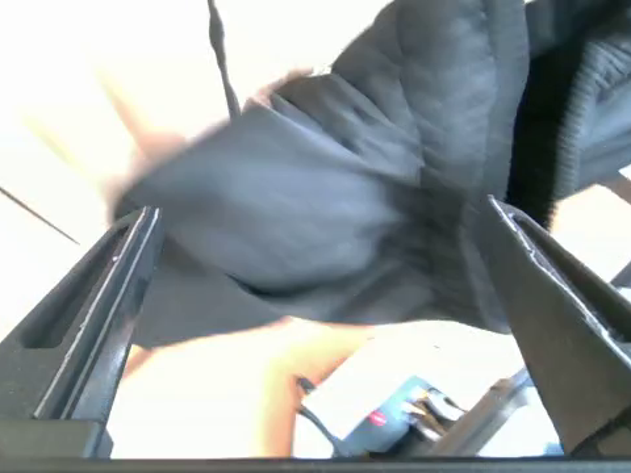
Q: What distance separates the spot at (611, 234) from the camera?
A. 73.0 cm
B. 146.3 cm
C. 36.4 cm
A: B
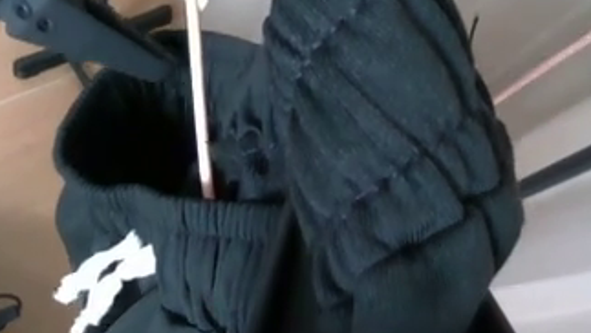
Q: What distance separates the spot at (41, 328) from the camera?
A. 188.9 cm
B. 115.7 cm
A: B
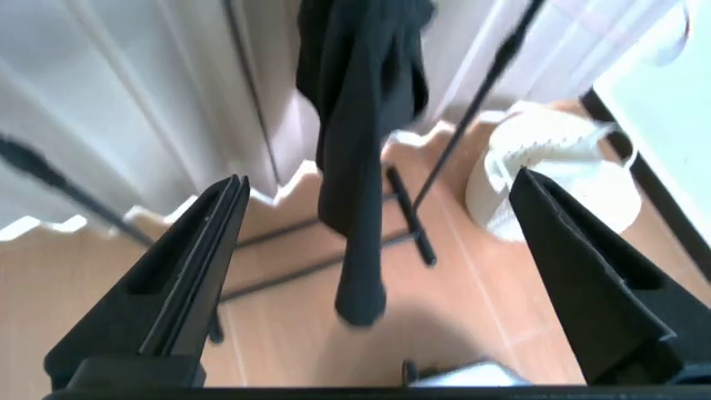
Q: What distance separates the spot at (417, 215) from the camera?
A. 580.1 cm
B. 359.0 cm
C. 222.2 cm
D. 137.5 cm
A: D
